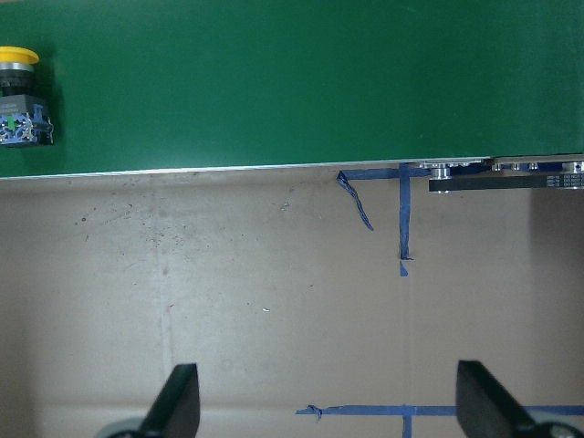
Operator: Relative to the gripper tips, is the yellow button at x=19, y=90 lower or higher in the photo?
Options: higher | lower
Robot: higher
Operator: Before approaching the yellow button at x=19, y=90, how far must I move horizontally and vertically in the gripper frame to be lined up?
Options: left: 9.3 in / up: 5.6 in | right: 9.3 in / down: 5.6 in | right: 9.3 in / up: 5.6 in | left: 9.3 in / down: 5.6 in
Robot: left: 9.3 in / up: 5.6 in
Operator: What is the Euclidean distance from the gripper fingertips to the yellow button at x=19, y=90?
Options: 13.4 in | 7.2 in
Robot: 13.4 in
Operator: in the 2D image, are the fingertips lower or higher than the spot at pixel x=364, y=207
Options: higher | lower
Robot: lower
